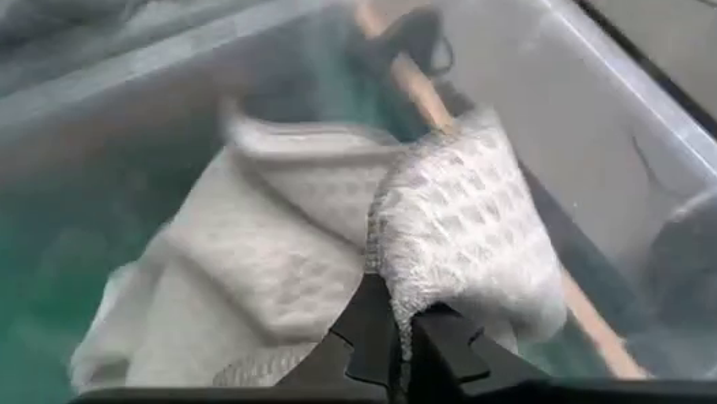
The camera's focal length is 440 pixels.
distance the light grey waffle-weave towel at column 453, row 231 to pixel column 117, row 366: 14.1 cm.
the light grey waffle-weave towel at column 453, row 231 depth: 10.3 cm.
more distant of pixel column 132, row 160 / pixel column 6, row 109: Pixel column 132, row 160.
